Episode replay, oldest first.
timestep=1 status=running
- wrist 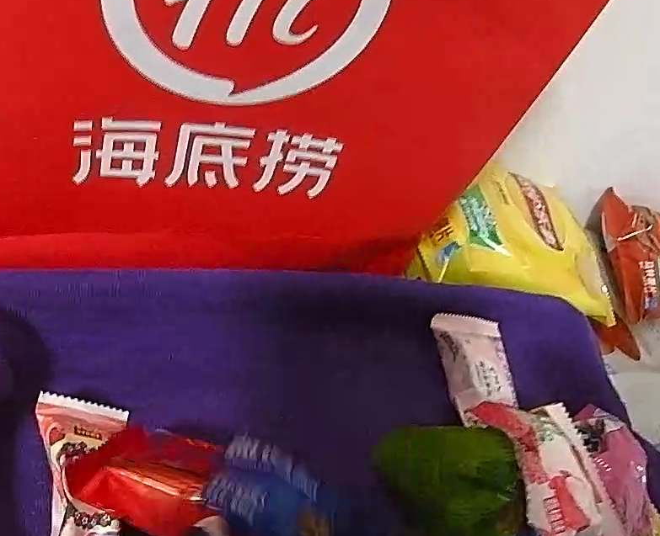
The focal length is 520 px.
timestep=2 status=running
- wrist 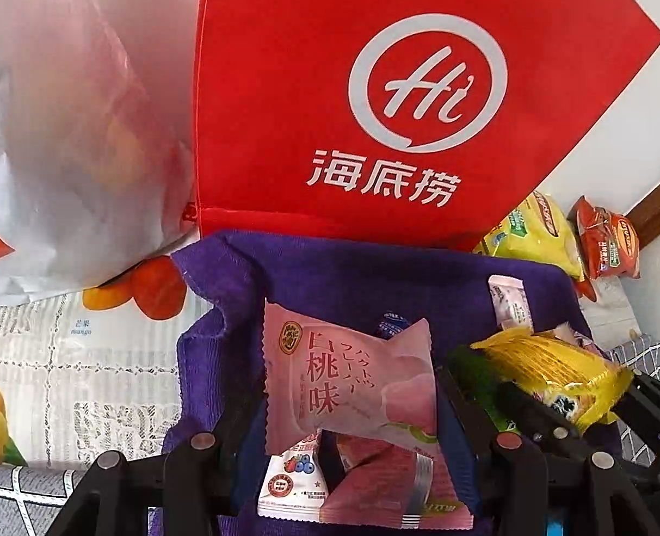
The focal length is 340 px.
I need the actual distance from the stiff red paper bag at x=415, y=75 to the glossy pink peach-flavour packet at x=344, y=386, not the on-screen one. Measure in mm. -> 140
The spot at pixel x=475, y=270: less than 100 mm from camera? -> no
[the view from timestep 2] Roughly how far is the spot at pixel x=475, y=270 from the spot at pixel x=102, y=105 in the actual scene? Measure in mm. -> 289
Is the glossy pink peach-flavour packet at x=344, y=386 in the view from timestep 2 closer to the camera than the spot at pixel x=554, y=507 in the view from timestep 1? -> yes
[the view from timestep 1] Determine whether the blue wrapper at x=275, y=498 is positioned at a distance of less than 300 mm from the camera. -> yes
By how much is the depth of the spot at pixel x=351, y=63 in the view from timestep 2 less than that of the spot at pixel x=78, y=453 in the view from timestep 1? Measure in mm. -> 21
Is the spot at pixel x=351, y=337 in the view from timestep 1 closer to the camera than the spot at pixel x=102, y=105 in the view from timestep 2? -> no
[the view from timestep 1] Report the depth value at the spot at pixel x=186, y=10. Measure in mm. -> 135
